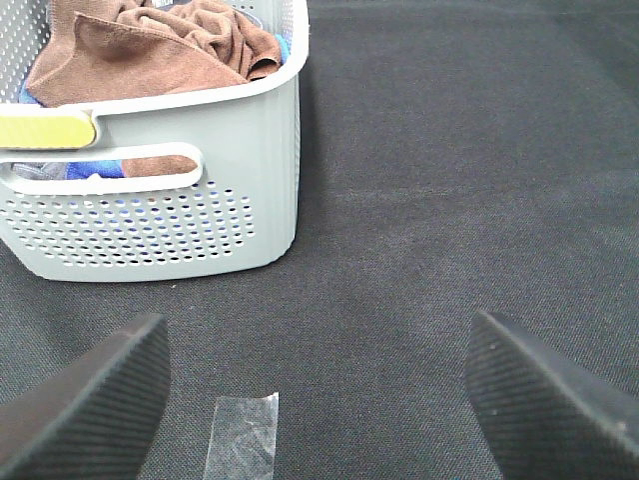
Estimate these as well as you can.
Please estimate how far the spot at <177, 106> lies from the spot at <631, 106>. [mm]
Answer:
Around 539 mm.
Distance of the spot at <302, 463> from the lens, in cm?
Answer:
Around 32.6 cm.
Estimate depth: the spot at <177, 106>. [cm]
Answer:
Around 26.5 cm.
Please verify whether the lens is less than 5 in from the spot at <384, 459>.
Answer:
No.
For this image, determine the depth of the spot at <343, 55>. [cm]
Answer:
Around 64.0 cm.
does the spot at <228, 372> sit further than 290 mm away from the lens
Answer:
Yes.
